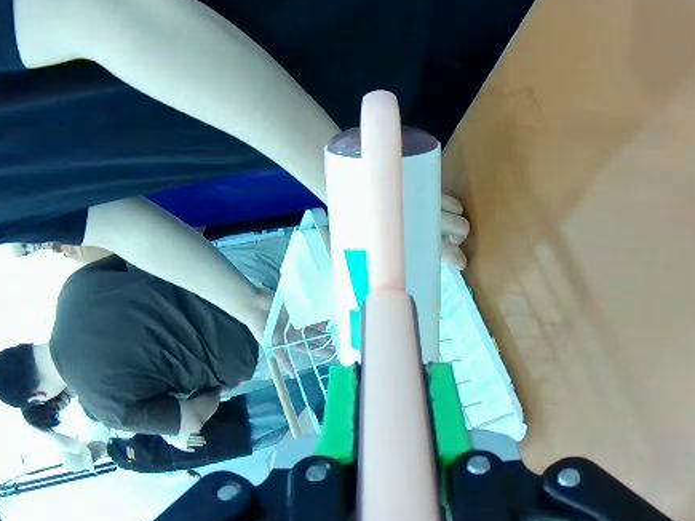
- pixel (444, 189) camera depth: 63.2 cm
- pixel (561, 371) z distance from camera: 50.4 cm
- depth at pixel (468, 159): 58.0 cm
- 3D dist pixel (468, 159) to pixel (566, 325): 20.0 cm
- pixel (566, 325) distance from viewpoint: 48.7 cm
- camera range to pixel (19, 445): 370.6 cm
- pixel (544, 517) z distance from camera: 9.7 cm
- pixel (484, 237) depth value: 58.0 cm
